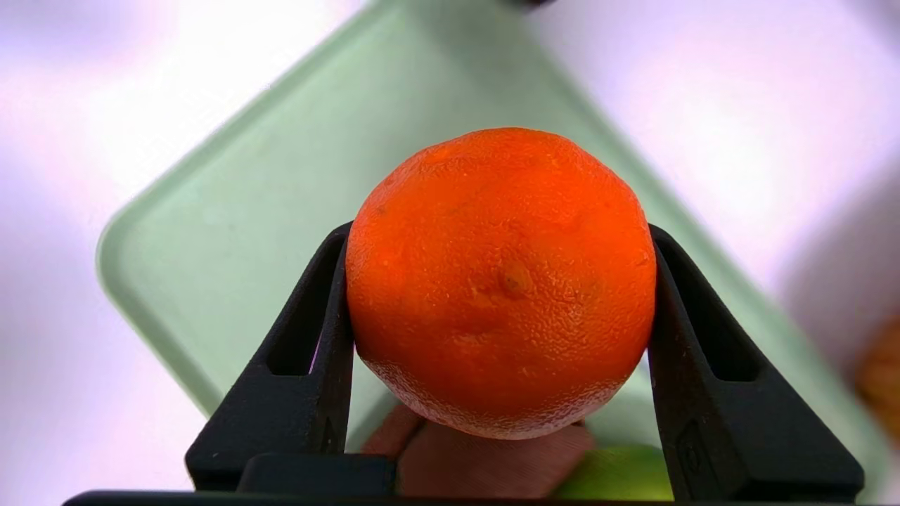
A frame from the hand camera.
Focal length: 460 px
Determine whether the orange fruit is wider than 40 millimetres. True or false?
True.
